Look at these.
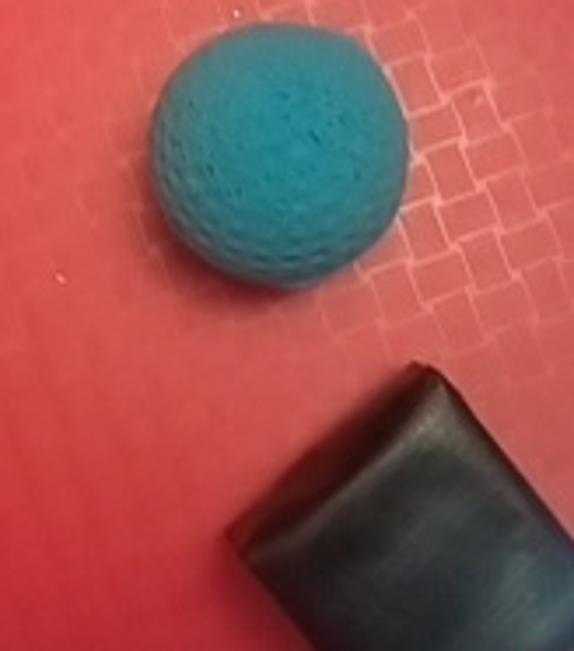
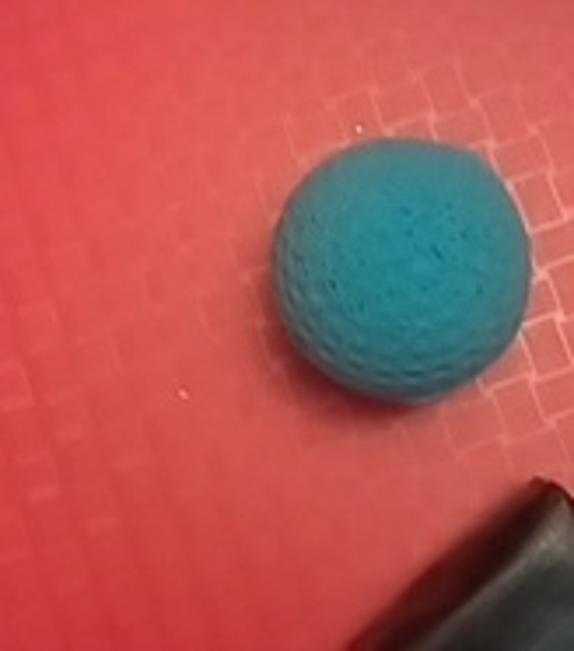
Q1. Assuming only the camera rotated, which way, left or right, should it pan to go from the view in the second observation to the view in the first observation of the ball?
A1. right

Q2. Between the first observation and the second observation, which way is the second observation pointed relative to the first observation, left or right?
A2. left

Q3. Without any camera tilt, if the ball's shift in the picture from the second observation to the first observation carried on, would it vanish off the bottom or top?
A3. top

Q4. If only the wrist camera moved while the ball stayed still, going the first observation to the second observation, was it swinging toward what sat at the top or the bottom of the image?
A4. the top

